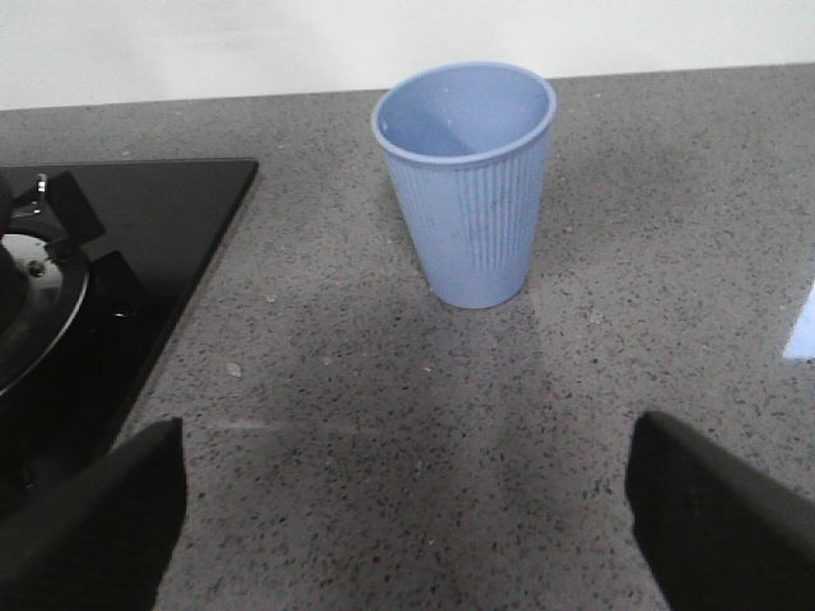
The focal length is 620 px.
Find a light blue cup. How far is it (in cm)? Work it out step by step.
Location: (462, 127)
Endpoints: (435, 292), (471, 62)
Size in pixels = sqrt((471 - 435)**2 + (292 - 62)**2) = 233 px
True size ~ 11.7 cm
Distance from the camera = focal length * true size / size in pixels = 620 * 11.7 / 233 = 31.1 cm
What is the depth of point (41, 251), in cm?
39.8
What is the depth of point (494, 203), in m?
0.27
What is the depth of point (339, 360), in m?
0.32
